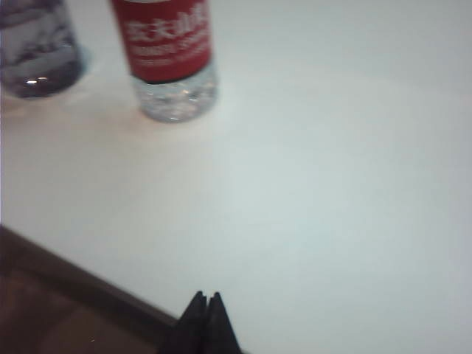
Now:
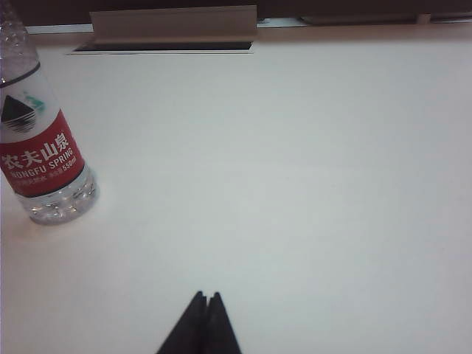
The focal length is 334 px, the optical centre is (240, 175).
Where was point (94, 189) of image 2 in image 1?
[214, 91]
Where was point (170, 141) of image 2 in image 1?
[305, 45]
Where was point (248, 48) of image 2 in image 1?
out of view
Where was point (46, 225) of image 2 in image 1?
[158, 121]
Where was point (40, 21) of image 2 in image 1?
out of view
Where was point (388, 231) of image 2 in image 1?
out of view
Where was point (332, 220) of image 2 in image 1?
out of view
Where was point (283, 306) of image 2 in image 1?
out of view
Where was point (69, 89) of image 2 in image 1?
out of view
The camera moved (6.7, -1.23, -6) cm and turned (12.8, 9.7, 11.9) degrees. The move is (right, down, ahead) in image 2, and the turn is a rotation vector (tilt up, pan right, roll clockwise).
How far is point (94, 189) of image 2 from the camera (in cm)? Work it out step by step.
In image 1: (214, 91)
Lens distortion: small
Without the rotation = (214, 91) rotated by (-12.8, -9.7, -11.9) degrees = (148, 179)
Disparity in x = 148 - 94 = 54 px
Pixels from centre = 148 - 240 = -92 px
Depth = (focal length * move right - pixels from centre * move ahead) / disparity = (334 * 6.7 - (-92) * (-6)) / 54 = (2237.8 - 552) / 54 = 1685.8 / 54 = 31.2 cm
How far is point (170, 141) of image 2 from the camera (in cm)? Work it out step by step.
In image 1: (305, 45)
Lens distortion: small
Without the rotation = (305, 45) rotated by (-12.8, -9.7, -11.9) degrees = (227, 122)
Disparity in x = 227 - 170 = 57 px
Pixels from centre = 227 - 240 = -13 px
Depth = (focal length * move right - pixels from centre * move ahead) / disparity = (334 * 6.7 - (-13) * (-6)) / 57 = (2237.8 - 78) / 57 = 2159.8 / 57 = 37.9 cm
